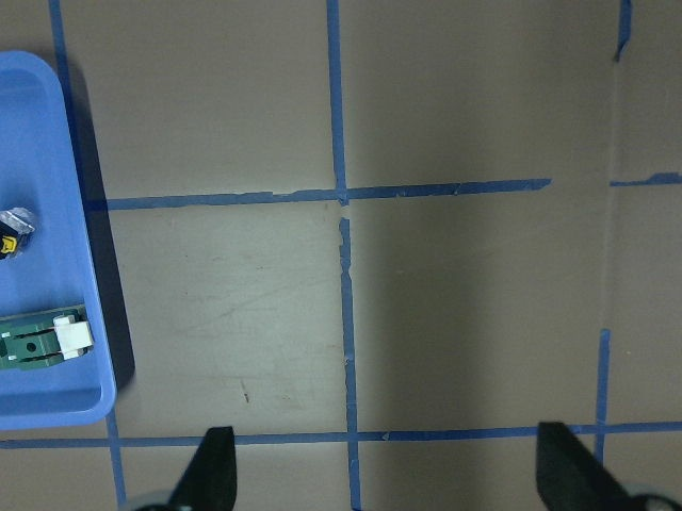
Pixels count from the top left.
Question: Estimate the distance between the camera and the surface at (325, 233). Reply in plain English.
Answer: The range from the camera to the surface at (325, 233) is 452 mm.

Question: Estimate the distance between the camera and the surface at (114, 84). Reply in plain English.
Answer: The range from the camera to the surface at (114, 84) is 433 mm.

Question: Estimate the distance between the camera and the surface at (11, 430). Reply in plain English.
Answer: The range from the camera to the surface at (11, 430) is 497 mm.

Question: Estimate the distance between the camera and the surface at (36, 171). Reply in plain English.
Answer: The range from the camera to the surface at (36, 171) is 448 mm.

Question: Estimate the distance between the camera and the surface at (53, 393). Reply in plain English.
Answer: The range from the camera to the surface at (53, 393) is 483 mm.

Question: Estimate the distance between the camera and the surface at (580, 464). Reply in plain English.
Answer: The range from the camera to the surface at (580, 464) is 118 mm.

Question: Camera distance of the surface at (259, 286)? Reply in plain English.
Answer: By my estimate, the surface at (259, 286) is 462 mm from the camera.

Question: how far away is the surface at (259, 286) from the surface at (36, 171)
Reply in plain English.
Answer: The distance separating the surface at (36, 171) and the surface at (259, 286) is roughly 227 mm.

